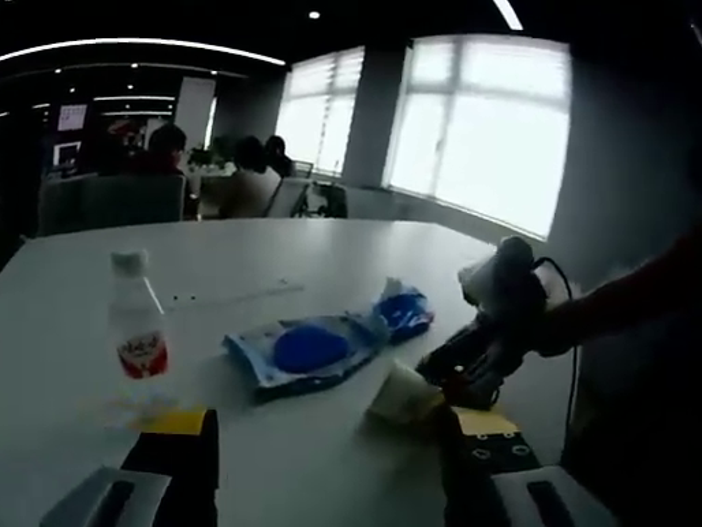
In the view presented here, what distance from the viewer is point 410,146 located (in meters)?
2.84

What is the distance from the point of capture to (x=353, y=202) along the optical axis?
176.0 cm

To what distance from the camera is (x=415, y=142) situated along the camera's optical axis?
2.79 meters

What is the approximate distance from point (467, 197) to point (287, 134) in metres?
3.17

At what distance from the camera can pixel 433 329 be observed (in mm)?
522

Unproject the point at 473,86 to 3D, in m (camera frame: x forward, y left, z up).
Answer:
(2.191, -1.159, 1.679)

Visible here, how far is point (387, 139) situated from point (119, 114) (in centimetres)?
496.4

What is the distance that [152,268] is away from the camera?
1.774 feet

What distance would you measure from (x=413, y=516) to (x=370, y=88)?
3741 millimetres

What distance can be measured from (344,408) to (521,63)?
2.89 metres

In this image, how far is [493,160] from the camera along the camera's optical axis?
2202 millimetres

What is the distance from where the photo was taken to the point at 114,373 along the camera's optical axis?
9.99 inches

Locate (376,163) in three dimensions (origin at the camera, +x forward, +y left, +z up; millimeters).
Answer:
(3183, -291, 1152)

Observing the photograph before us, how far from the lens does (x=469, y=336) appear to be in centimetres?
30.3

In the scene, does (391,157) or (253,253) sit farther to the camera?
(391,157)

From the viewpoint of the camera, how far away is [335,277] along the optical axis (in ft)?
2.21

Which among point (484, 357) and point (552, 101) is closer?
point (484, 357)

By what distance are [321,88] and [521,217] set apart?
10.864ft

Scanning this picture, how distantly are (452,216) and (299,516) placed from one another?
264.9 cm

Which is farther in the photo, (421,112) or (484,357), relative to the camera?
(421,112)

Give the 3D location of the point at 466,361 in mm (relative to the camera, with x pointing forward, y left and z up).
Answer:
(298, -132, -110)

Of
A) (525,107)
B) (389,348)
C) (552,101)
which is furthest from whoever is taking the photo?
(525,107)

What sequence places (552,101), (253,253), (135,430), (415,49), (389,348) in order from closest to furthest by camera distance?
(135,430) → (389,348) → (253,253) → (552,101) → (415,49)
